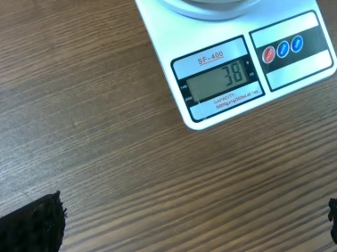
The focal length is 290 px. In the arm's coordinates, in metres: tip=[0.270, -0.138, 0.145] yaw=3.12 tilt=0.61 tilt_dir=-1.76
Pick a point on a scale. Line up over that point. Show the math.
Scale: pixel (298, 65)
Where the gripper would land: (182, 174)
Error right in the picture ~ 0.099 m
Error up in the picture ~ 0.097 m
Picture right, in the arm's axes = (cos(yaw), sin(yaw)) = (cos(3.12), sin(3.12)) = (-1.000, 0.022)
Picture up, in the arm's axes = (-sin(yaw), cos(yaw)) = (-0.022, -1.000)
Move = error right * picture right + error up * picture up = 0.099 * (-1.000, 0.022) + 0.097 * (-0.022, -1.000) = (-0.101, -0.095) m
New position = tip + move = (0.270, -0.138) + (-0.101, -0.095) = (0.169, -0.233) m
Length of the move = sqrt((-0.101)**2 + (-0.095)**2) = 0.139 m
Already lined up (within 0.02 m)? 0.139 >= 0.02, so no
